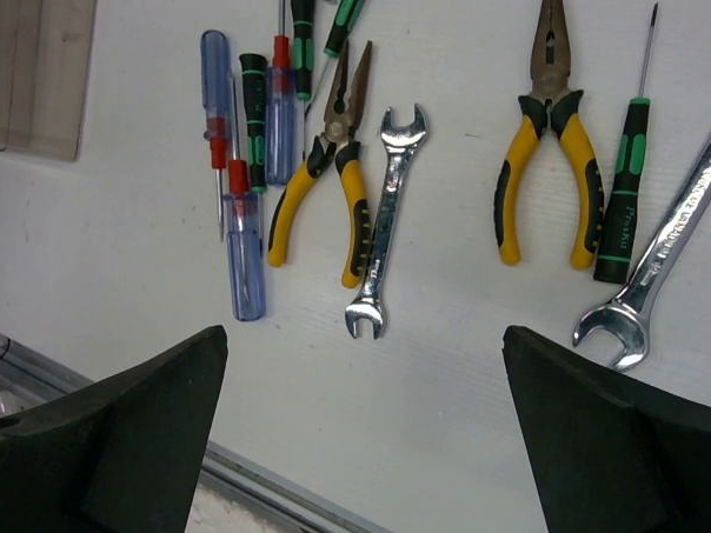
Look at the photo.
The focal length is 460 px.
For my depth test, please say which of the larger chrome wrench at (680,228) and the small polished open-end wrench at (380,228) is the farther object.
the small polished open-end wrench

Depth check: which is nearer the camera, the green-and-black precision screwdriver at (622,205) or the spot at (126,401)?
the spot at (126,401)

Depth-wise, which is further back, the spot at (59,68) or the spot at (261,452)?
the spot at (59,68)

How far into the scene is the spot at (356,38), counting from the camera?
0.309 m

